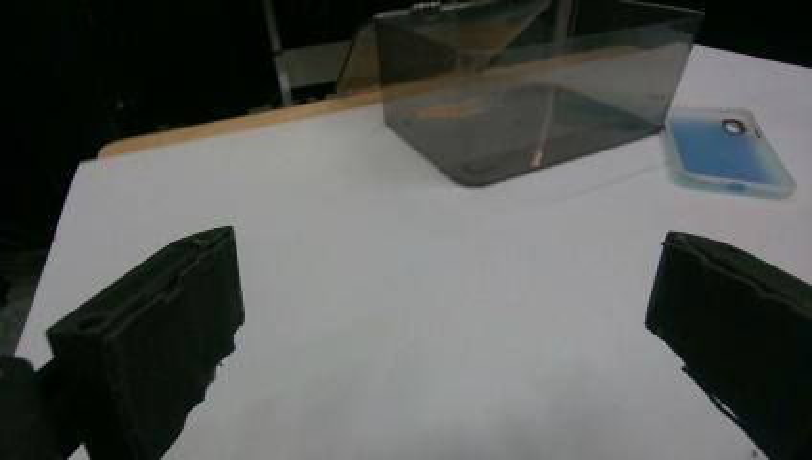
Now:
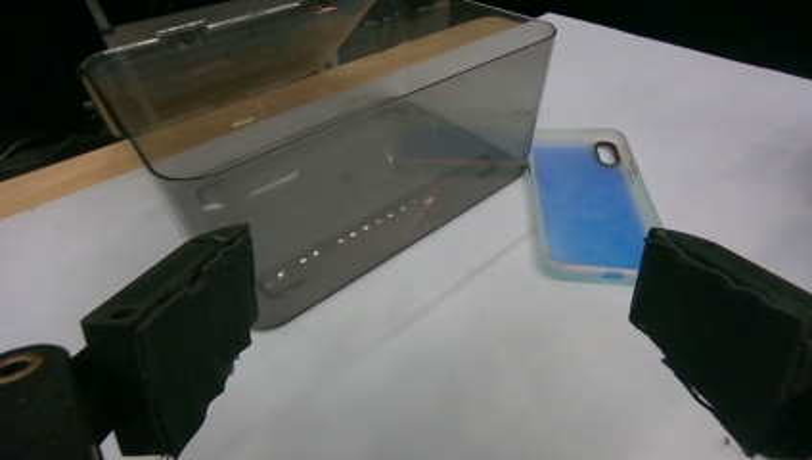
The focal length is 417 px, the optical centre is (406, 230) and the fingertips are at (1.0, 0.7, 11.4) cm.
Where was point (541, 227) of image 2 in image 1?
[675, 160]
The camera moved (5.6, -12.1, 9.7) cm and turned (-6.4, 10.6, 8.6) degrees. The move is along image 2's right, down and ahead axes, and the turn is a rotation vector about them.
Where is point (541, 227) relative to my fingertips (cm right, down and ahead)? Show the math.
Match in image 1: (675, 160)
Lens distortion: small
Corrected for the turn = (675, 160) rotated by (6.4, -10.6, -8.6) degrees = (567, 88)
Shift in y = 88 − 227 = -139 px
Pixels from centre = 88 − 230 = -142 px
Depth = (focal length × move down − pixels from centre × move ahead) / shift = (417 × (-12.1) − (-142) × 9.7) / (-139) = (-5045.7 − (-1377.4)) / (-139) = -3668.3 / (-139) = 26.4 cm
Right of the camera = (x − centre x) × depth / focal length = (541 − 406) × 26.4 / 417 = 8.5 cm
Down from the camera = (y − centre y) × depth / focal length = (227 − 230) × 26.4 / 417 = -0.2 cm
Offset = (right, down, depth) − fingertips = (8.5, -0.2, 26.4) − (1.0, 0.7, 11.4) = (7.5, -0.9, 15.0) cm
Between the fingers? no
